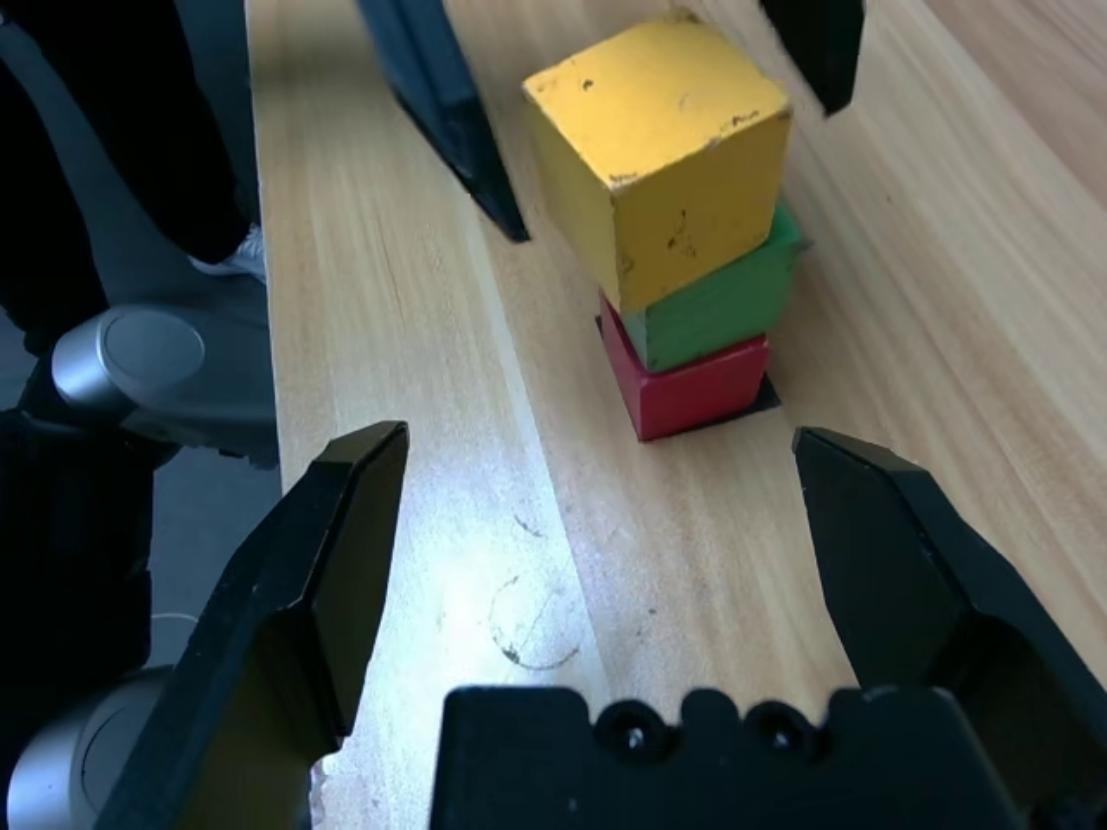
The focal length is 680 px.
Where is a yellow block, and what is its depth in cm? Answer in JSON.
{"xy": [659, 125], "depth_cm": 13.7}
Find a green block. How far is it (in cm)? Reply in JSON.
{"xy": [732, 303], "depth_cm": 17.9}
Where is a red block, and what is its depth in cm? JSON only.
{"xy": [713, 388], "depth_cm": 20.9}
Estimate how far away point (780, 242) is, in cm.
16.6
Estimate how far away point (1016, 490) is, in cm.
19.6
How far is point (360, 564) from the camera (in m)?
0.099
